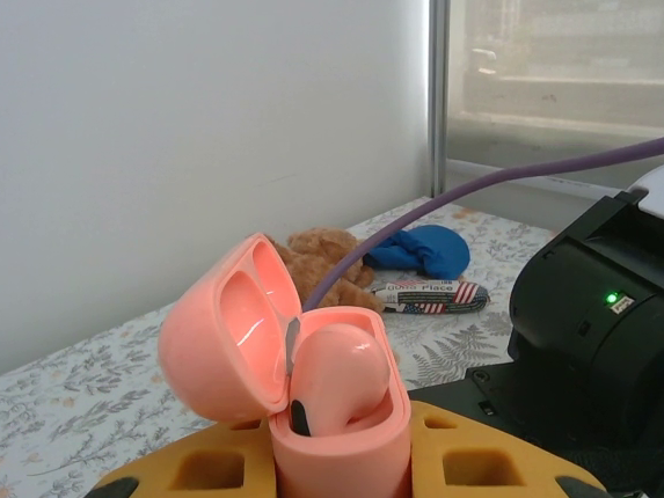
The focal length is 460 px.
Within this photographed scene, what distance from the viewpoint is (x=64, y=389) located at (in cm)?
55.4

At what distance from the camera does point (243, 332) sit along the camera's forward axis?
2.82 inches

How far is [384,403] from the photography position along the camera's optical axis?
0.07m

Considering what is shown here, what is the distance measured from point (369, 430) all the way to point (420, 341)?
536mm

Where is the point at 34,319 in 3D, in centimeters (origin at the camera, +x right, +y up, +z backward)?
(-41.8, -9.8, -63.7)

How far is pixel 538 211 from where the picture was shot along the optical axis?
0.95m

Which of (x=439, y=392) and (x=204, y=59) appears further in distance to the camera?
(x=204, y=59)

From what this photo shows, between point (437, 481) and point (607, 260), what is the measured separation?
0.15 m

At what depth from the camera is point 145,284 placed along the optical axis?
0.73 m

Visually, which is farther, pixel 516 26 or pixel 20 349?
pixel 516 26

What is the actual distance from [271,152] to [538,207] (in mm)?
564

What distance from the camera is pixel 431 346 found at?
566mm

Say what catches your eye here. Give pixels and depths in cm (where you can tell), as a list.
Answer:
- salmon-pink charging case (342, 466): 5.9 cm
- lid (226, 327)

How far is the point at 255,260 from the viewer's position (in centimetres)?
9.3

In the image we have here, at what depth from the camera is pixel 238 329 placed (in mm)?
71

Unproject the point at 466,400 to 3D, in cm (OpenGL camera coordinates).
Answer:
(5.5, -6.1, -18.3)

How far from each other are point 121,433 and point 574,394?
46.3 cm

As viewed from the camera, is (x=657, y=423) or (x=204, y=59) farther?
(x=204, y=59)
